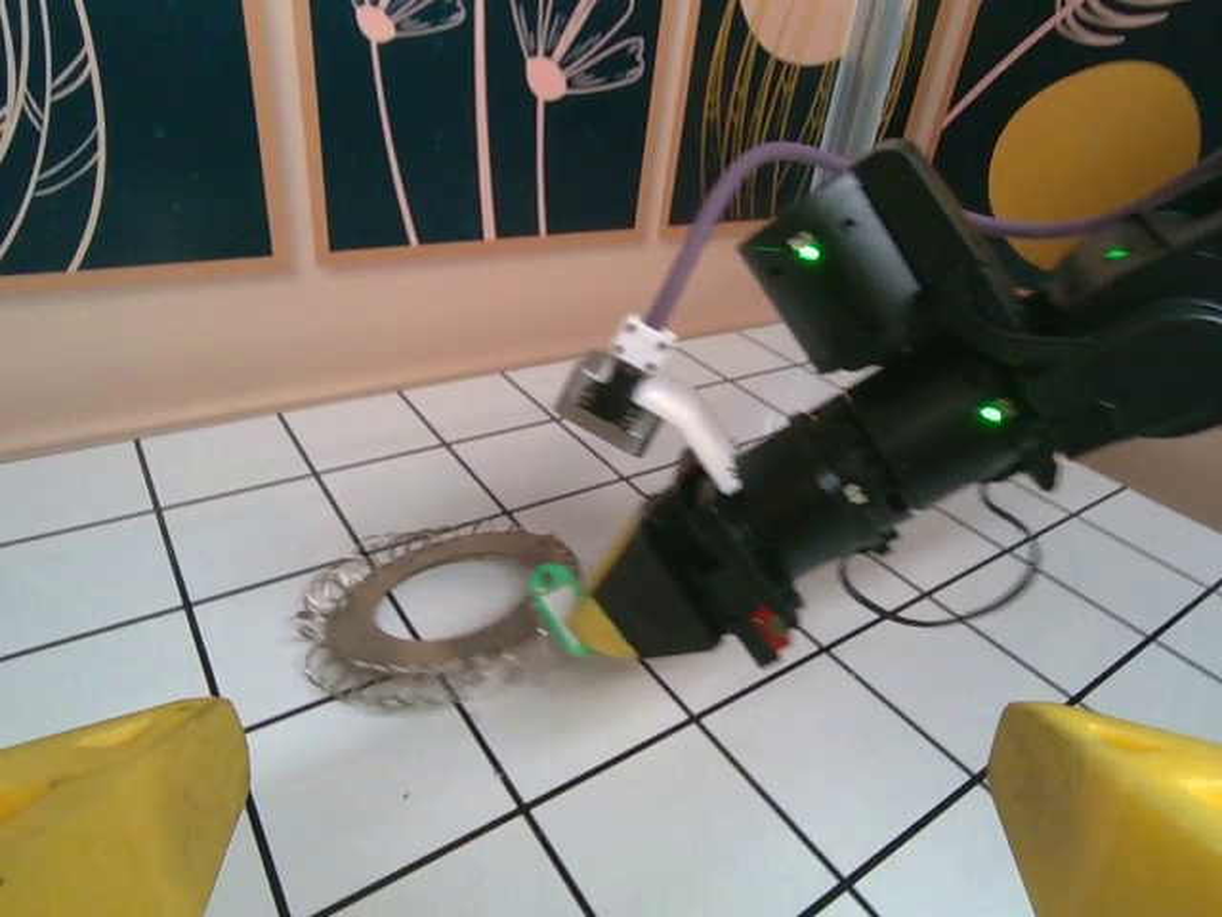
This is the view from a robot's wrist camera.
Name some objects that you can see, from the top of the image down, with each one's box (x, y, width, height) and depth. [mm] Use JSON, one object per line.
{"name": "floral wall art panel", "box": [300, 0, 364, 260], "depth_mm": 607}
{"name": "floral wall art panel", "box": [0, 0, 281, 288], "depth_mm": 500}
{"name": "floral wall art panel", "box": [936, 0, 286, 287], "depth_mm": 689}
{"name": "floral wall art panel", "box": [663, 0, 278, 231], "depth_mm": 762}
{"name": "brown ring with wire", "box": [325, 529, 255, 142], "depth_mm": 406}

